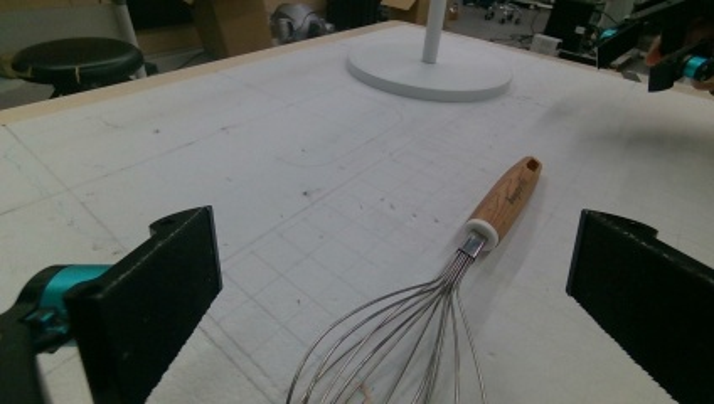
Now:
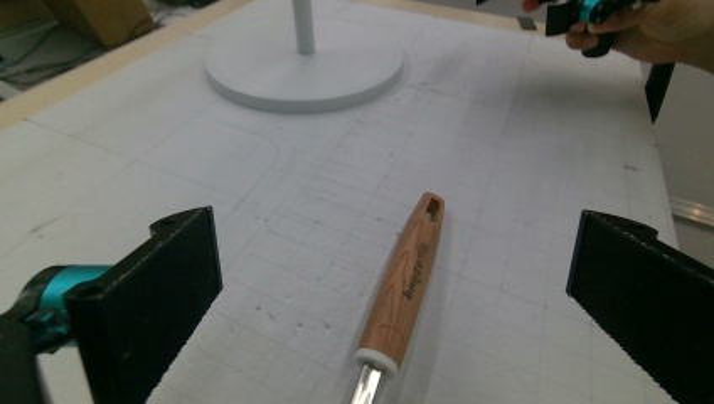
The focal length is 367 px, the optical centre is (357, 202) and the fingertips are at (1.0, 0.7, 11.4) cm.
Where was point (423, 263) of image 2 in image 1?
[523, 189]
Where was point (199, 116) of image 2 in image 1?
[341, 88]
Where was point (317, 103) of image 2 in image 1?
[436, 93]
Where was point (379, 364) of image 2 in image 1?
[484, 231]
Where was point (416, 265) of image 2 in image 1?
[518, 188]
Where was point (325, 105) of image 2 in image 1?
[443, 95]
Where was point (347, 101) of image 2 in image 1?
[461, 96]
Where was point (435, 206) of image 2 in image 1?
[534, 165]
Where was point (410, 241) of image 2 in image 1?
[513, 175]
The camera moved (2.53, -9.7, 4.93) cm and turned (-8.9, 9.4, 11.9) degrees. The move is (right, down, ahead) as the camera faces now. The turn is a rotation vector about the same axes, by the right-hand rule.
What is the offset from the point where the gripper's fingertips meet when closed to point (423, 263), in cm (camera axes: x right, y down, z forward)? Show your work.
Match in image 1: (523, 189)
Lens distortion: small
With the camera's turn undone = (523, 189) rotated by (8.9, -9.4, -11.9) degrees = (447, 107)
Parallax in y = 107 - 263 = -156 px
Pixels from centre = 107 - 202 = -95 px
Depth = (focal length · move down - pixels from centre · move ahead) / parallax = (367 · (-9.7) - (-95) · 4.93) / (-156) = (-3559.9 - (-468.35)) / (-156) = -3091.55 / (-156) = 19.8 cm
Right of the camera = (x - centre x) · depth / focal length = (423 - 357) · 19.8 / 367 = 3.6 cm
Down from the camera = (y - centre y) · depth / focal length = (263 - 202) · 19.8 / 367 = 3.3 cm
Offset = (right, down, depth) - fingertips = (3.6, 3.3, 19.8) - (1.0, 0.7, 11.4) = (2.6, 2.6, 8.4) cm
Between the fingers? no
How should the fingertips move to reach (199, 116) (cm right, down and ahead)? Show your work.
Match in image 1: (341, 88)
Lens distortion: small
With the camera's turn undone = (341, 88) rotated by (8.9, -9.4, -11.9) degrees = (245, 31)
Parallax in y = 31 - 116 = -85 px
Pixels from centre = 31 - 202 = -171 px
Depth = (focal length · move down - pixels from centre · move ahead) / parallax = (367 · (-9.7) - (-171) · 4.93) / (-85) = (-3559.9 - (-843.03)) / (-85) = -2716.87 / (-85) = 32.0 cm
Right of the camera = (x - centre x) · depth / focal length = (199 - 357) · 32.0 / 367 = -13.8 cm
Down from the camera = (y - centre y) · depth / focal length = (116 - 202) · 32.0 / 367 = -7.5 cm
Offset = (right, down, depth) - fingertips = (-13.8, -7.5, 32.0) - (1.0, 0.7, 11.4) = (-14.8, -8.2, 20.6) cm
Between the fingers? no
